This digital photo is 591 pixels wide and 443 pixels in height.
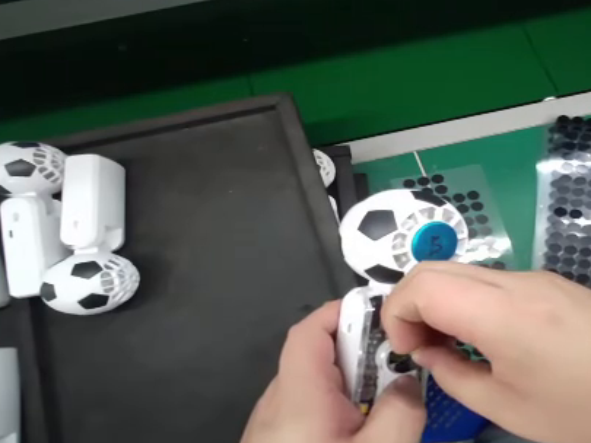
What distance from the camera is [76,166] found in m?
0.45

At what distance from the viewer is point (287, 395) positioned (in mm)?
204

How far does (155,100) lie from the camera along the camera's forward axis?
2.326 feet

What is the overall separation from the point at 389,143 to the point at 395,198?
0.41m

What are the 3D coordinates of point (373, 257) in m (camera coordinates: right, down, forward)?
(0.036, 0.022, 0.207)

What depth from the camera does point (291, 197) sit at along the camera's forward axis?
43.0 cm

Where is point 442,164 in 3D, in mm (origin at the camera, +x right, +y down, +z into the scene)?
(191, -99, 564)

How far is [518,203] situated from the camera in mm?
526

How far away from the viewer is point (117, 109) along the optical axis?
0.73 meters

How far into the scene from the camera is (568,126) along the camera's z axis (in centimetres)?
52.9

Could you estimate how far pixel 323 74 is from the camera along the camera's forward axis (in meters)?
0.63

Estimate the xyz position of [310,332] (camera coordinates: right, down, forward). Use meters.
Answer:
(0.009, 0.070, 0.226)

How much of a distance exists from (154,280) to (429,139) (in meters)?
0.38

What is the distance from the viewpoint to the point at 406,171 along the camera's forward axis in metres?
0.57
